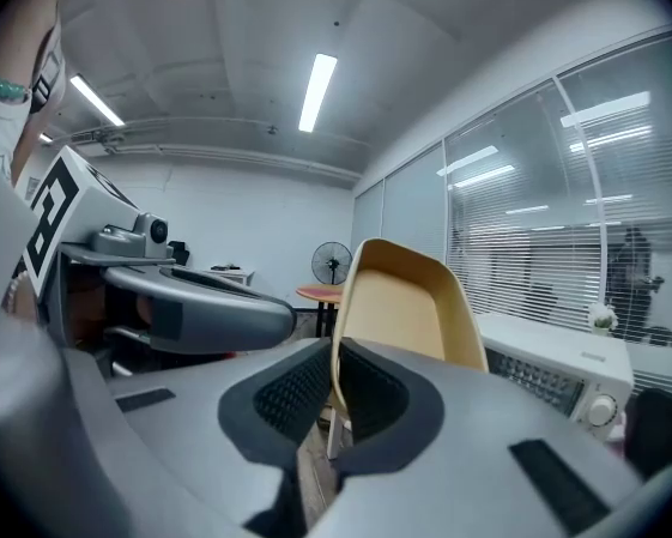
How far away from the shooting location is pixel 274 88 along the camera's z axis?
1.885 meters

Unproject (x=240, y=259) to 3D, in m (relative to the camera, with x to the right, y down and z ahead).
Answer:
(-1.704, -0.148, 3.013)

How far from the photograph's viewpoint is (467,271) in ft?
3.763

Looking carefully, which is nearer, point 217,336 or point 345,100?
point 217,336

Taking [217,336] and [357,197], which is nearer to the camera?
[217,336]

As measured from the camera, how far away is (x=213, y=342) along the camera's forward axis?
7.1 cm

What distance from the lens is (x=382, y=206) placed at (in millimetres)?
2330

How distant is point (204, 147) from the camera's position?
2220 millimetres

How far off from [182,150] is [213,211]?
3.984 feet

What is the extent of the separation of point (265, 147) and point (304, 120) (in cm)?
148.5

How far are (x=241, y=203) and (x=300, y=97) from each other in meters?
2.041

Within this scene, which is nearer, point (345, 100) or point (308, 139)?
point (345, 100)

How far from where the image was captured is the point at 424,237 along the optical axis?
1.586 m

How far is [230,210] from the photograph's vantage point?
288.4 cm

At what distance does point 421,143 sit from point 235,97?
9.826 ft

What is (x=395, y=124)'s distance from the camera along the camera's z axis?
196.4 centimetres

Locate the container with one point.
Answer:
[410,304]

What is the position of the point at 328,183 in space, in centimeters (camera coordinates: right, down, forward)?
(-14.6, -165.1, 328.4)
